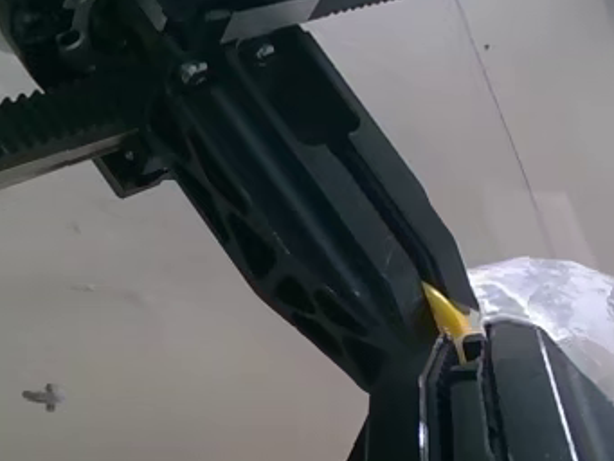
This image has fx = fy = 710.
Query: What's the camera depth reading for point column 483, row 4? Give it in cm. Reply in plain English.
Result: About 41.8 cm from the camera.
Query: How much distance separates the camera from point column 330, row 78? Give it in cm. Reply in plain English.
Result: Close to 12.6 cm.
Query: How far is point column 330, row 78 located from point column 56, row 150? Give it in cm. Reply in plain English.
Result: ~4.6 cm
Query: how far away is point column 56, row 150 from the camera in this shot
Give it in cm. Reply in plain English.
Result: Roughly 11.7 cm.
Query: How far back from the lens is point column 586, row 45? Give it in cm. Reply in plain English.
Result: 47.7 cm from the camera.
